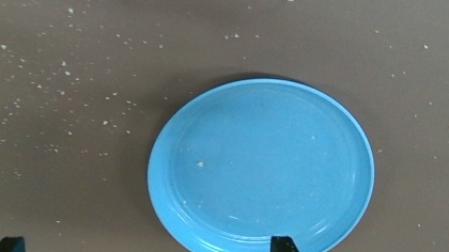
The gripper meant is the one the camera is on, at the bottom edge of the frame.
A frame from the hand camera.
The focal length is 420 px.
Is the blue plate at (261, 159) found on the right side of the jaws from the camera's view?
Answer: yes
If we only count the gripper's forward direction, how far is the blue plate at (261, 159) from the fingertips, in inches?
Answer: Close to 8.4in.
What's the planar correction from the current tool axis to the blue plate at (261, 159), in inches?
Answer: It's 3.5in to the right and 0.8in down.
